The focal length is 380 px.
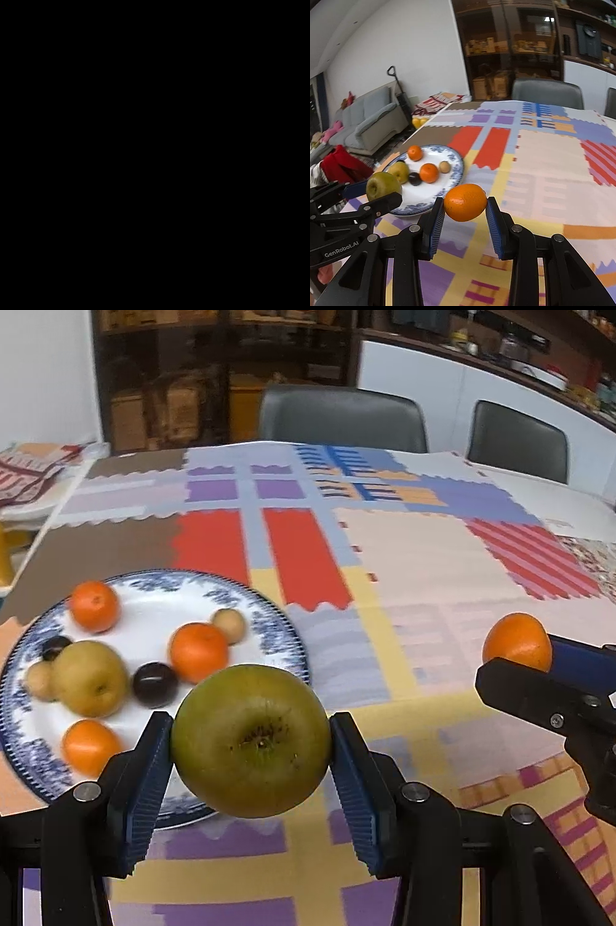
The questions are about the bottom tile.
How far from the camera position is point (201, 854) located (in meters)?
0.165

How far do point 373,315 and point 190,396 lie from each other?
776 millimetres

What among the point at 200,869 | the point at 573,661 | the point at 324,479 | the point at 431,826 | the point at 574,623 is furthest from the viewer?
the point at 324,479

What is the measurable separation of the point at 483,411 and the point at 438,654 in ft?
2.933

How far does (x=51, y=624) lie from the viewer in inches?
9.76

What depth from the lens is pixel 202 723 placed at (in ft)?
0.328

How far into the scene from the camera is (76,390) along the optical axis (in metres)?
1.106

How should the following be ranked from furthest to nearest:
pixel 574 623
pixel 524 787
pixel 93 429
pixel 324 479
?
pixel 93 429 → pixel 324 479 → pixel 574 623 → pixel 524 787

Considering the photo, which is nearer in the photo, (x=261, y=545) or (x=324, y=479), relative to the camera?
(x=261, y=545)

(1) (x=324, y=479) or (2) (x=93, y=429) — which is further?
(2) (x=93, y=429)

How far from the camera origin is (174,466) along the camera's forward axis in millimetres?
520

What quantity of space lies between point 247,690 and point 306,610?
0.211 metres

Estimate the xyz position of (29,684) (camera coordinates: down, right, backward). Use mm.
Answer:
(44, -179, -195)

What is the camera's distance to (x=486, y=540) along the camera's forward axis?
0.459 meters

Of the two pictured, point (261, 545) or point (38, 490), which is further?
point (38, 490)

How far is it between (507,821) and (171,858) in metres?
0.167

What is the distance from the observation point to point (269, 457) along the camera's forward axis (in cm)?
58.3

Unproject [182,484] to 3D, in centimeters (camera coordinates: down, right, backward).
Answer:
(-18.4, -16.7, -47.4)

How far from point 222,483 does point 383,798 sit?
0.482m

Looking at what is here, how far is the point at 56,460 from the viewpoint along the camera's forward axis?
3.478 ft

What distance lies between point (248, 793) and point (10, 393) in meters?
1.771

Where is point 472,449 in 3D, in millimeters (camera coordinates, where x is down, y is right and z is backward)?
(-449, 459, -886)

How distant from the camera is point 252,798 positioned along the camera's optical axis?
10.0cm
